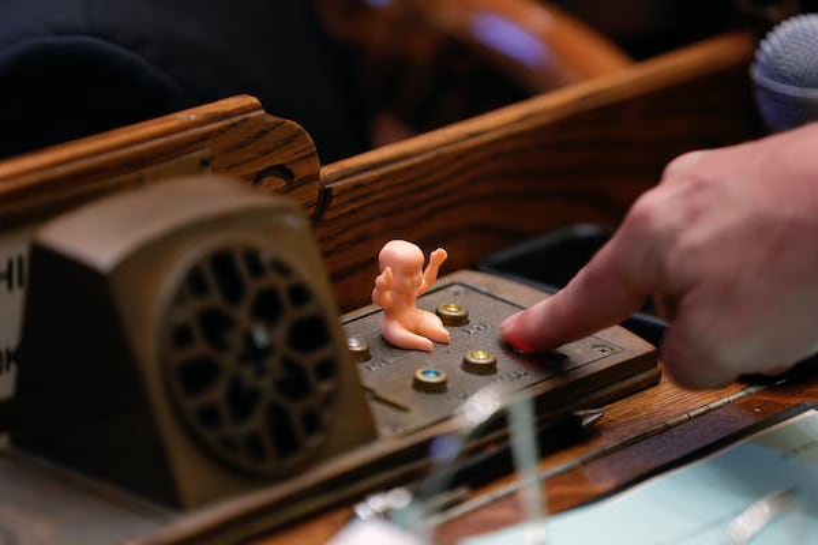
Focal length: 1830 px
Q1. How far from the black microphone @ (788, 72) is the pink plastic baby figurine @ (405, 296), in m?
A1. 0.223 meters

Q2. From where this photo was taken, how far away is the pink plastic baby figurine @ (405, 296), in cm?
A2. 65.2 centimeters

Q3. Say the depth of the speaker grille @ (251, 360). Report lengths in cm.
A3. 56.2 centimeters

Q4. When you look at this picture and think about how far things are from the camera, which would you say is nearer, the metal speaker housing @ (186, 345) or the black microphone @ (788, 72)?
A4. the metal speaker housing

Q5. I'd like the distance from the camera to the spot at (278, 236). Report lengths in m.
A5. 0.576 meters

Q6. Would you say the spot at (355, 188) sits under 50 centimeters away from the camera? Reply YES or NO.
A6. NO

